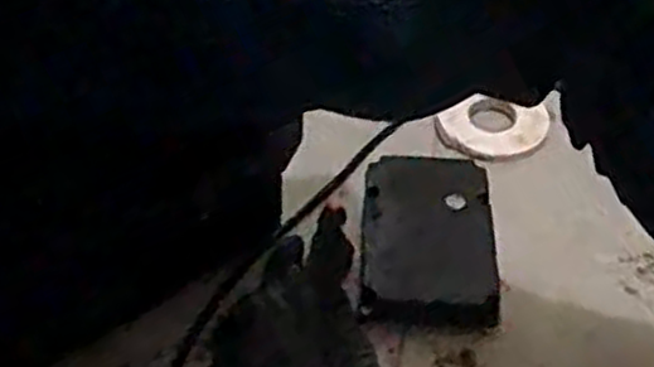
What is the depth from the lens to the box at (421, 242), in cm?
67.5
